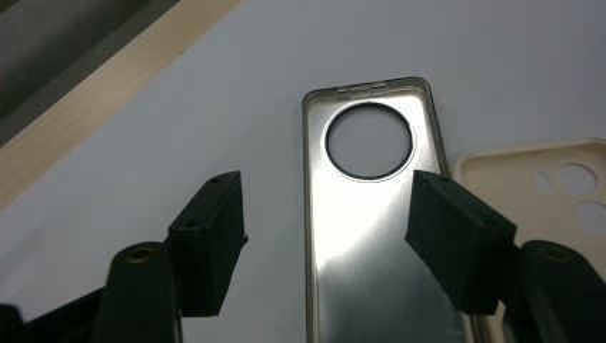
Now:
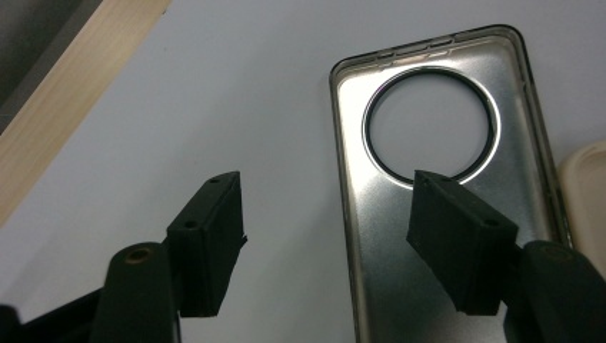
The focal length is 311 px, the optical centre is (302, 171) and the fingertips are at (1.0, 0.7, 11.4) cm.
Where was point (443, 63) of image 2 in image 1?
[381, 100]
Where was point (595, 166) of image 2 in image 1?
[472, 170]
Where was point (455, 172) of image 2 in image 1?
[385, 173]
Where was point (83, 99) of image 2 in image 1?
[91, 119]
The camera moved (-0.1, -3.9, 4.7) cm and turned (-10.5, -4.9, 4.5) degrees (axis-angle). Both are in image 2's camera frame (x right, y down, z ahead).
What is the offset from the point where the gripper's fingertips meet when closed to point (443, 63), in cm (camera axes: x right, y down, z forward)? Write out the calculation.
Match in image 1: (381, 100)
Lens distortion: small
With the camera's turn undone = (381, 100) rotated by (10.5, 4.9, -4.5) degrees = (407, 26)
Shift in y = 26 - 63 = -37 px
Pixels from centre = 26 - 171 = -145 px
Depth = (focal length * move down - pixels from centre * move ahead) / shift = (311 * (-3.9) - (-145) * 4.7) / (-37) = (-1212.9 - (-681.5)) / (-37) = -531.4 / (-37) = 14.4 cm
Right of the camera = (x - centre x) * depth / focal length = (443 - 302) * 14.4 / 311 = 6.5 cm
Down from the camera = (y - centre y) * depth / focal length = (63 - 171) * 14.4 / 311 = -5.0 cm
Offset = (right, down, depth) - fingertips = (6.5, -5.0, 14.4) - (1.0, 0.7, 11.4) = (5.5, -5.7, 3.0) cm
Would closing now pinch that exact spot? no
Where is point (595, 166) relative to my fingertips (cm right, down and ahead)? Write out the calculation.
Match in image 1: (472, 170)
Lens distortion: small
With the camera's turn undone = (472, 170) rotated by (10.5, 4.9, -4.5) degrees = (510, 95)
Shift in x = 510 - 595 = -85 px
Pixels from centre = 510 - 302 = 208 px
Depth = (focal length * move right - pixels from centre * move ahead) / shift = (311 * (-0.1) - 208 * 4.7) / (-85) = (-31.1 - 977.6) / (-85) = -1008.7 / (-85) = 11.9 cm
Right of the camera = (x - centre x) * depth / focal length = (595 - 302) * 11.9 / 311 = 11.2 cm
Down from the camera = (y - centre y) * depth / focal length = (166 - 171) * 11.9 / 311 = -0.2 cm
Offset = (right, down, depth) - fingertips = (11.2, -0.2, 11.9) - (1.0, 0.7, 11.4) = (10.2, -0.9, 0.5) cm
Would closing now pinch that exact spot? no
